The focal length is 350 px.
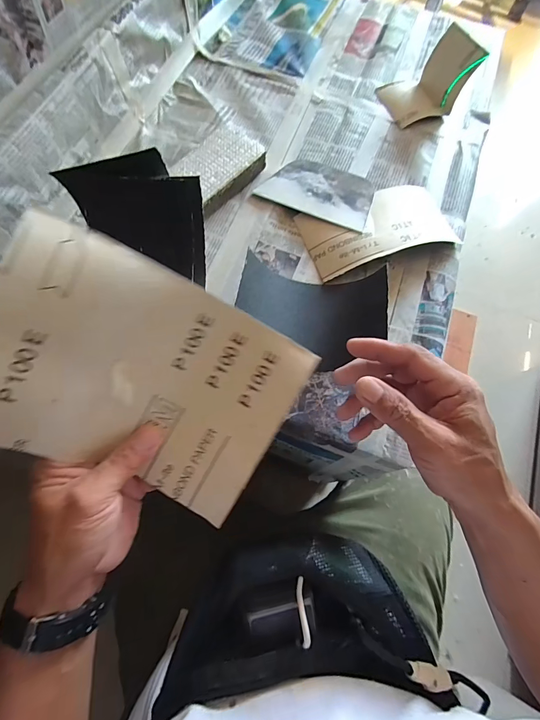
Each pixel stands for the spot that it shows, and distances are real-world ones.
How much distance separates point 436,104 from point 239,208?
342 millimetres

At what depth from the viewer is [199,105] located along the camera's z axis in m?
0.50

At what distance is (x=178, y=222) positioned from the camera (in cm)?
38.1

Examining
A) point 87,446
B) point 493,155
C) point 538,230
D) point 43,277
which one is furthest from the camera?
point 493,155

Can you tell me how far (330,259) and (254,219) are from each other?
0.360 feet

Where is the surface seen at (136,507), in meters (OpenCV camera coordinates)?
(-0.110, 0.122, 0.290)

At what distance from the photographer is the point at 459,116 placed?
518mm

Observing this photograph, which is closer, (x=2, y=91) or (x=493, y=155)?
(x=2, y=91)

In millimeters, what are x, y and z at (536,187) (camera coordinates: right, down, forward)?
(873, -565, 1150)

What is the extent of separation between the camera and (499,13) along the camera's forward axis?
4.629 feet

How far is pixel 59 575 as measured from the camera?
0.770 feet

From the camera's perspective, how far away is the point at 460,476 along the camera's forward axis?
0.794 ft

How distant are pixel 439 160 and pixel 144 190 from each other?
397 mm

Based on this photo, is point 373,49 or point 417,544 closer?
point 417,544

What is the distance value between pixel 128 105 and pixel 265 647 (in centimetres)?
60.6

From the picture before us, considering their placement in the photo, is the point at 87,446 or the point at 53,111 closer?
the point at 87,446

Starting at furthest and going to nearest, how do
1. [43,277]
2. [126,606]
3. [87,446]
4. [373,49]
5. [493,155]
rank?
1. [493,155]
2. [373,49]
3. [126,606]
4. [87,446]
5. [43,277]

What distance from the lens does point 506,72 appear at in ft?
4.42

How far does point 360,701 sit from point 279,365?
0.760 feet

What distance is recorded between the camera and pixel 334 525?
500mm

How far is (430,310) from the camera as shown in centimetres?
39.6

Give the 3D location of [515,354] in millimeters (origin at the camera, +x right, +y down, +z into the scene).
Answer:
(674, -14, 963)

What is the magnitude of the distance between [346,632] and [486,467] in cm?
16.7
